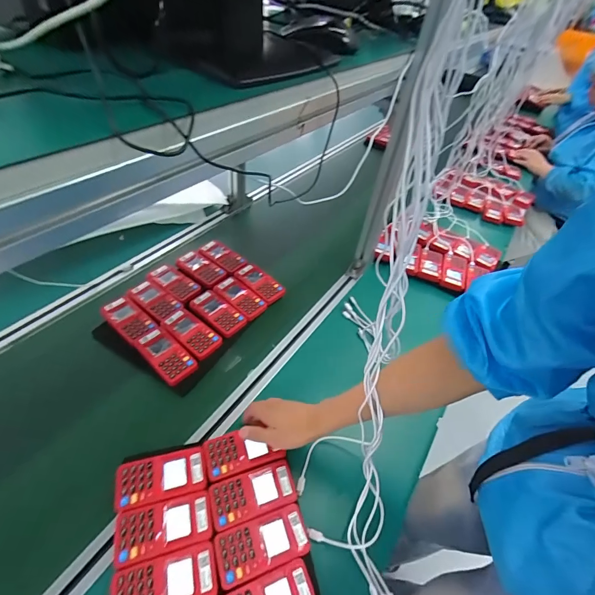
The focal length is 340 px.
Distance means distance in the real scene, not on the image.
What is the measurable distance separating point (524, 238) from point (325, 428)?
1.502 m

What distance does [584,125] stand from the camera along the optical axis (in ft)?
4.196

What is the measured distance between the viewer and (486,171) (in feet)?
4.204

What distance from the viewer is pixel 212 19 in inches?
13.04

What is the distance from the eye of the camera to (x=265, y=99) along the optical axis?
1.077 feet

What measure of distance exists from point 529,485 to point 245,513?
36.0 centimetres

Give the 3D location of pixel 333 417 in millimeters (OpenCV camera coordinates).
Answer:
(52, 175, 493)

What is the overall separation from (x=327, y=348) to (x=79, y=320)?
0.530m

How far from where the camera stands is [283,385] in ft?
2.161

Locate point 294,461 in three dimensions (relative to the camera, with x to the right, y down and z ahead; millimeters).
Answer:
(-5, 285, 585)

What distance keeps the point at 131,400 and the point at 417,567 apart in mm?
841

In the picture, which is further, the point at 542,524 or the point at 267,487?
the point at 267,487

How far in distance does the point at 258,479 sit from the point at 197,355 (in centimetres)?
25.2

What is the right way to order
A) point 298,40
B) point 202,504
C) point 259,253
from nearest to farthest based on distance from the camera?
point 298,40, point 202,504, point 259,253

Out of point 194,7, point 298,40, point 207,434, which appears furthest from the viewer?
point 207,434

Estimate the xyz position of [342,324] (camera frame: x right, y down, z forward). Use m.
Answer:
(0.105, 0.064, 0.784)

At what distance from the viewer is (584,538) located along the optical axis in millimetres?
310

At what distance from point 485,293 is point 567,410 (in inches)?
7.45

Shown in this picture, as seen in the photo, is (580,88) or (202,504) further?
(580,88)

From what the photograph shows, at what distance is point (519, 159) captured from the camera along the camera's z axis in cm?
139.0

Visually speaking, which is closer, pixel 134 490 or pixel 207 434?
pixel 134 490

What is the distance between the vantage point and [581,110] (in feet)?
5.410

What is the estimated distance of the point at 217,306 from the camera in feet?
2.405
